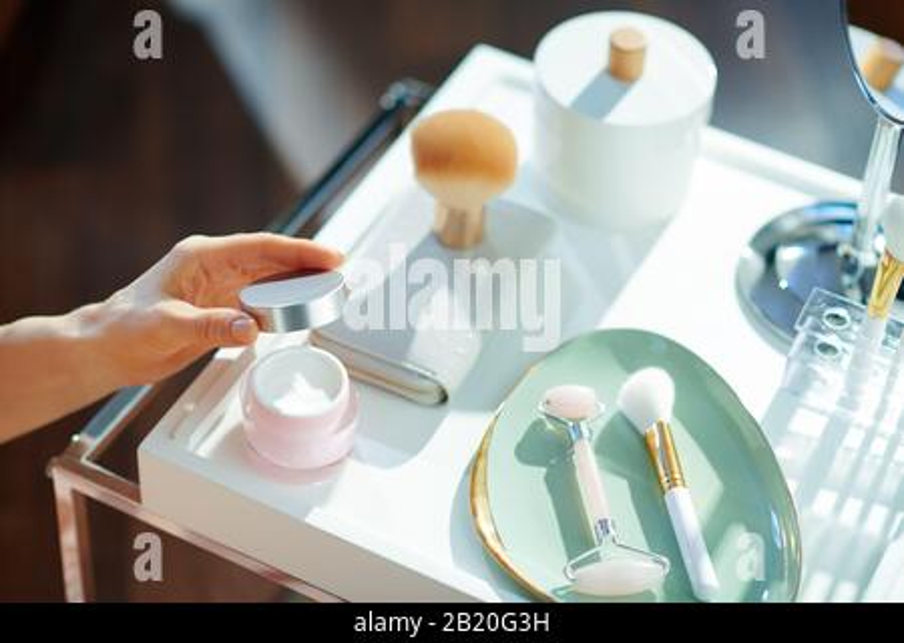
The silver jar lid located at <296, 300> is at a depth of 4.2 feet.
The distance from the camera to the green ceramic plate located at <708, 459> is 4.4 feet.
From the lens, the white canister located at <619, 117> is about 4.7 feet away.
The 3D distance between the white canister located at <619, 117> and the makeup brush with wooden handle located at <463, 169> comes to 0.4 feet.
